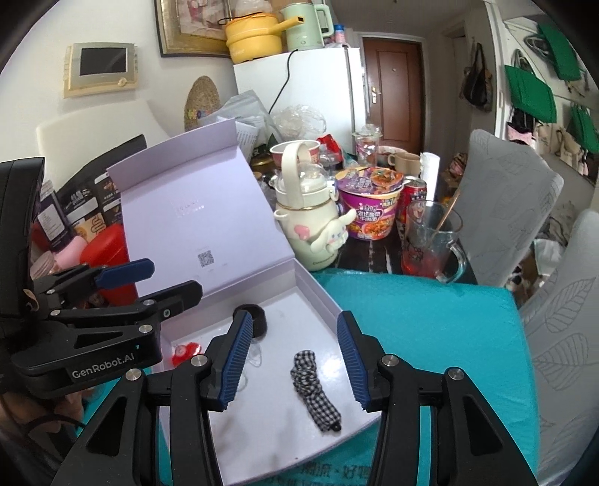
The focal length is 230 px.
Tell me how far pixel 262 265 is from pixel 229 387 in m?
0.23

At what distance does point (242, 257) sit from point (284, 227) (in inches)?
2.87

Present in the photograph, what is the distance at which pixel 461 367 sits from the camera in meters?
0.20

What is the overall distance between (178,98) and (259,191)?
22.73 inches

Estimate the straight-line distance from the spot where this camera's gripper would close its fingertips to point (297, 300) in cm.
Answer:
19.3

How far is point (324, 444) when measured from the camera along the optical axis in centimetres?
17.0

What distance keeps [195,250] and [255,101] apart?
1.202 ft

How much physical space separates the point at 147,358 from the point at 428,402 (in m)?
0.12

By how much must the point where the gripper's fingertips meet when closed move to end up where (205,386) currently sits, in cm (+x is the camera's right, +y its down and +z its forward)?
(-3.2, 0.9, -6.3)

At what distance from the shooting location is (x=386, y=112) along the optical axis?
114.03 inches

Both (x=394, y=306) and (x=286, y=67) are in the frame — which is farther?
(x=286, y=67)

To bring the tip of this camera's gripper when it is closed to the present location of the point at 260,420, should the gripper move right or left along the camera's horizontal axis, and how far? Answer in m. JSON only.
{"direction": "left", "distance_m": 0.037}

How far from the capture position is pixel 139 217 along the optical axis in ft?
0.95

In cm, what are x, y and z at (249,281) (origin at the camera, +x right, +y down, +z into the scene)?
(-5.8, 3.4, 29.4)

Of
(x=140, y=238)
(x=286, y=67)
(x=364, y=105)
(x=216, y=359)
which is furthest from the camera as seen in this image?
(x=364, y=105)

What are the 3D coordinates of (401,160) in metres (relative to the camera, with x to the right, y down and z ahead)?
(0.311, -0.274, 0.575)

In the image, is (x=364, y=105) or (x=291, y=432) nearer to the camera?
(x=291, y=432)

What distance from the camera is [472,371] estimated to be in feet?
0.61

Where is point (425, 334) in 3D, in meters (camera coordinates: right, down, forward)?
(0.163, 0.099, 0.242)

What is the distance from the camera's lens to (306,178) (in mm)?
294

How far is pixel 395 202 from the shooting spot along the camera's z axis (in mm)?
373

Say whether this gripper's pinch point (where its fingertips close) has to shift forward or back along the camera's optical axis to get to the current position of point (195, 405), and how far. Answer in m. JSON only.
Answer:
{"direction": "back", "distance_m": 0.075}

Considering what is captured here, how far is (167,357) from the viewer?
248 mm

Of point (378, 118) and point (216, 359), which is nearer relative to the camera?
point (216, 359)

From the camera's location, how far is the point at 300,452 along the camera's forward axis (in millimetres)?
167

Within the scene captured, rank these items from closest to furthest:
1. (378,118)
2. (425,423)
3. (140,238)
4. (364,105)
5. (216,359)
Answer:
(216,359)
(425,423)
(140,238)
(364,105)
(378,118)

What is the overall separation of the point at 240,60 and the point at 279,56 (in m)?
0.16
